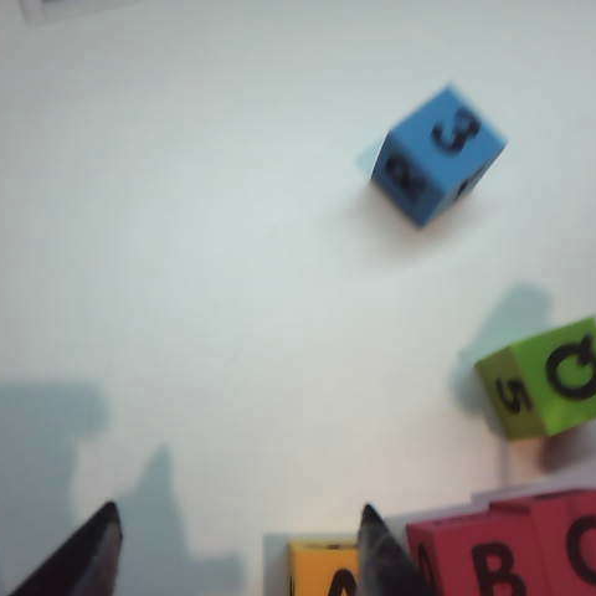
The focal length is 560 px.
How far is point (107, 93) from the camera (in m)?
0.376
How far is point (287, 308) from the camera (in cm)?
34.8
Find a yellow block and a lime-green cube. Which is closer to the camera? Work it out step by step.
Yellow block: at (323, 565), depth ≈ 26.3 cm
Lime-green cube: at (554, 379), depth ≈ 29.6 cm
Comparison: 26.3 < 29.6
Answer: yellow block
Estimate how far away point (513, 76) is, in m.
0.402
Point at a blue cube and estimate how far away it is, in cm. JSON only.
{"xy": [433, 158], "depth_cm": 32.4}
